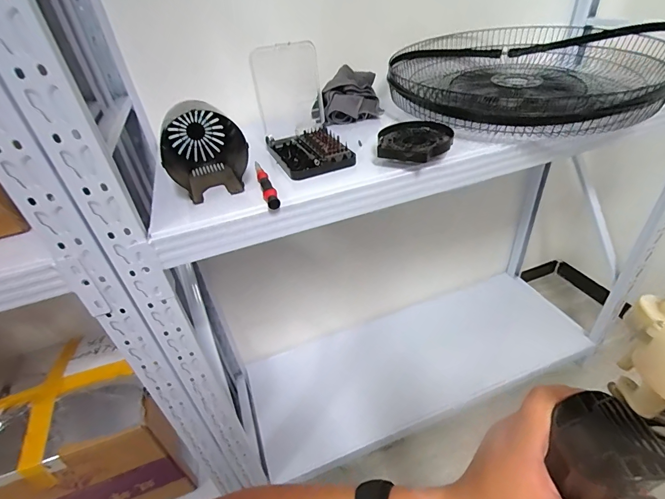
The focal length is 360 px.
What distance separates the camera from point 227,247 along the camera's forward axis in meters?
0.503

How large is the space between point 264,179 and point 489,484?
1.474ft

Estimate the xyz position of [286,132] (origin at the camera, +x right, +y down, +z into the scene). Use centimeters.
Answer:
(-8.5, -21.4, 65.4)

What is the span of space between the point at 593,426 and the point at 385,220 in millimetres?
1046

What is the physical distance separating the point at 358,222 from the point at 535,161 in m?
0.669

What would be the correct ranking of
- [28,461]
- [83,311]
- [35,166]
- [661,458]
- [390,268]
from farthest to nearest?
[390,268] > [83,311] > [28,461] > [35,166] > [661,458]

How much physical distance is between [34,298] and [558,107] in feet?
2.808

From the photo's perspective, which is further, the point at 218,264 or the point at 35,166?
the point at 218,264

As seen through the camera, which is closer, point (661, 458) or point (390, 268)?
point (661, 458)

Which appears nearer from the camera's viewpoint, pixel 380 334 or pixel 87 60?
pixel 87 60

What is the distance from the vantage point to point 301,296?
1.253 metres

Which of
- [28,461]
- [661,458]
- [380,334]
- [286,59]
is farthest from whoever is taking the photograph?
[380,334]

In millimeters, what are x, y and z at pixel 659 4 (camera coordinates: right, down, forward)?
(843, -632, 920)

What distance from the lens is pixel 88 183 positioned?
0.396 metres

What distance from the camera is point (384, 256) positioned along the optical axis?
1344mm

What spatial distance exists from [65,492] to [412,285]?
1178mm

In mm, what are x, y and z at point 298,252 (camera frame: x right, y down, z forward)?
(-114, 11, 1181)

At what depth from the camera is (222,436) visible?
736 mm

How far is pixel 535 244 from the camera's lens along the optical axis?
56.85 inches

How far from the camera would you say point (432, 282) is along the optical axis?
1449mm

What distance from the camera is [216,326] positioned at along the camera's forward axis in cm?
114.0

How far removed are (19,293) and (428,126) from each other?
2.056 ft

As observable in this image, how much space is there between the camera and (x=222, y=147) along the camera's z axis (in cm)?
62.8
